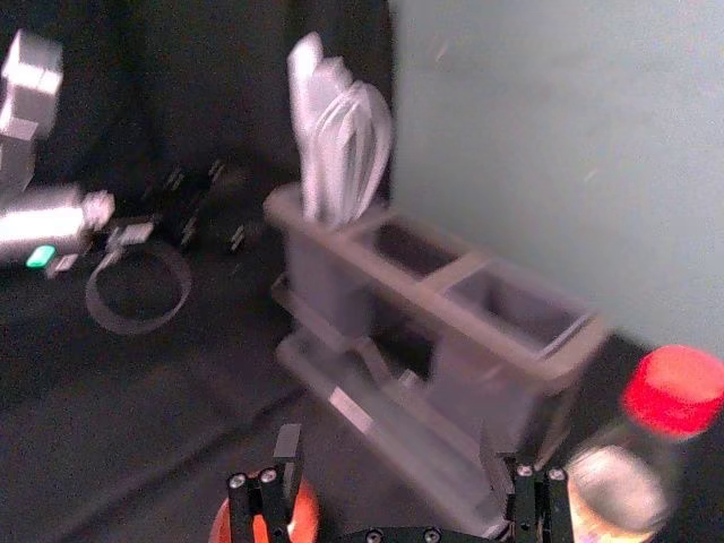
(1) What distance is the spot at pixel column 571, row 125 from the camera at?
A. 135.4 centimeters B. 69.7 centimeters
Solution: B
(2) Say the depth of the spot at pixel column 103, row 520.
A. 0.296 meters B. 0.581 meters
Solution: A
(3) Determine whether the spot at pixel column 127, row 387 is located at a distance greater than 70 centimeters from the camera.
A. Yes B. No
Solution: B
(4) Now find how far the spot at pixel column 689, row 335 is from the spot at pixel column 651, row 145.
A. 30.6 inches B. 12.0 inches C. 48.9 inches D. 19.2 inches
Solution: B
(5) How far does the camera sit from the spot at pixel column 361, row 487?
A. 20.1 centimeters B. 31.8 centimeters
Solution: B
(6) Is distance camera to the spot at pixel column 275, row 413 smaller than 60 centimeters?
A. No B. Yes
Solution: B
